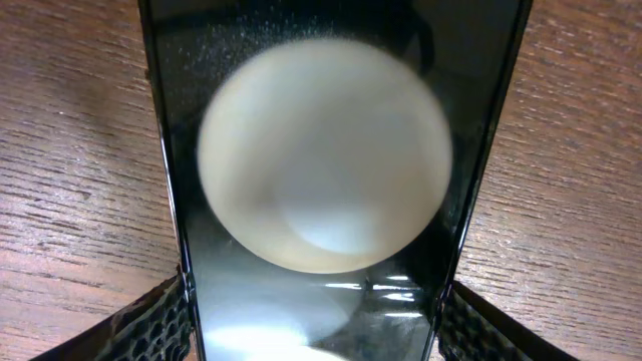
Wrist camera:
**In terms of distance to the camera, which is greater: pixel [197, 276] or pixel [108, 321]?**
pixel [197, 276]

**Estimate the distance from the camera to pixel [403, 212]. (Unit: cm)**
7.9 centimetres

**From where this photo was taken, how far away is pixel [357, 247] (cm)?**
8.2 centimetres

**Estimate the camera's range to pixel [455, 273]. (Unit: cm)**
9.2 centimetres

**What depth would a depth sensor at the camera report for pixel [225, 161] (cm)?**
7.4 centimetres

**Guess how far pixel [79, 136] is from the lens. (Unit: cm)**
8.3 centimetres

**How far is it from pixel [225, 161] over to pixel [357, 247] (cm)?**
3.8 centimetres

